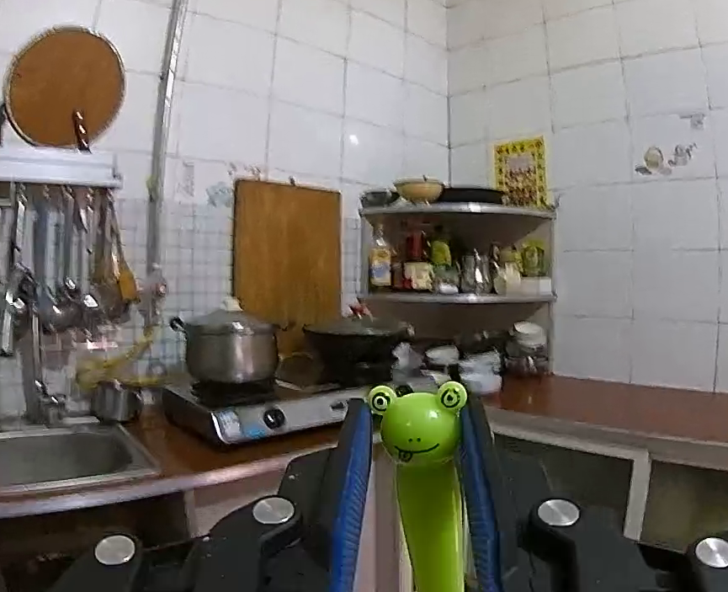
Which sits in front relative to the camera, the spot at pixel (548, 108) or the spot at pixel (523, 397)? the spot at pixel (523, 397)
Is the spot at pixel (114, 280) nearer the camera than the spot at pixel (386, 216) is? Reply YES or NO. YES
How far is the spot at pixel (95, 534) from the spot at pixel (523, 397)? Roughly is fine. approx. 4 feet
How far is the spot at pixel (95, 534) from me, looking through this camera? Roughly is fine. approx. 3 feet
